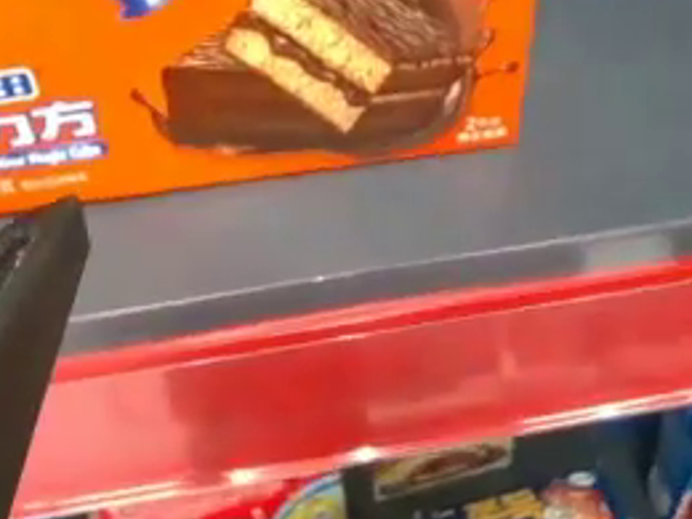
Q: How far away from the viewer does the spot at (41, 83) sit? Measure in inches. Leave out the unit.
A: 8.3
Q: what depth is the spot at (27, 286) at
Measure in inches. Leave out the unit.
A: 4.1
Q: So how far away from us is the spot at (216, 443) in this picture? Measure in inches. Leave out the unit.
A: 8.5
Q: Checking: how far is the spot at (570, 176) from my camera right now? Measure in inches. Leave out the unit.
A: 9.6
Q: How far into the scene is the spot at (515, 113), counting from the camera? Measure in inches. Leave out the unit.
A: 9.6
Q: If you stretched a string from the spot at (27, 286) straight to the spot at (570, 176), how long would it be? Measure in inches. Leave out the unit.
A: 6.9
